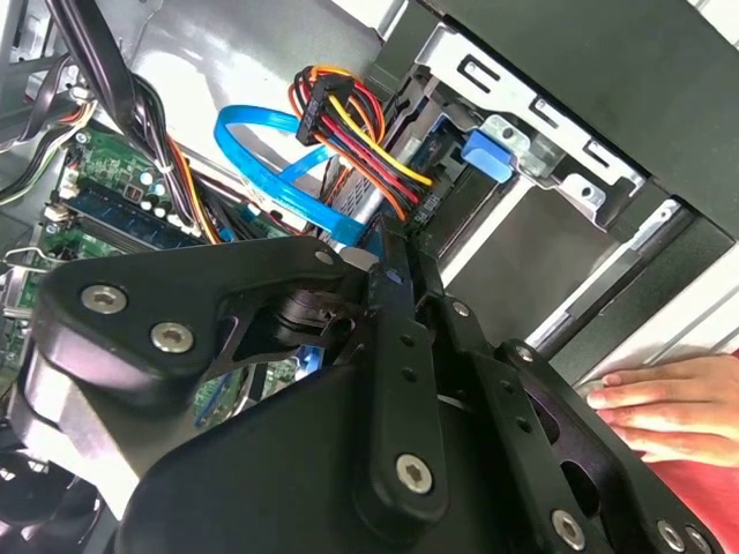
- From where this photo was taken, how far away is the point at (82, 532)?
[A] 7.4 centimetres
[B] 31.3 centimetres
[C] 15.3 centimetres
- B
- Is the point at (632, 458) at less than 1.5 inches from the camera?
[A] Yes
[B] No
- B
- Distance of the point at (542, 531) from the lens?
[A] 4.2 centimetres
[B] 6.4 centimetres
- B
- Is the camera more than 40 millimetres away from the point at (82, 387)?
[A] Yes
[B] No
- A
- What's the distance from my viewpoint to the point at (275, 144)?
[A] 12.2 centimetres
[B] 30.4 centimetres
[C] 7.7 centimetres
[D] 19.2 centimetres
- B
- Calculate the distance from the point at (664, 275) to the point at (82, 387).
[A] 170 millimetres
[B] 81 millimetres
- A
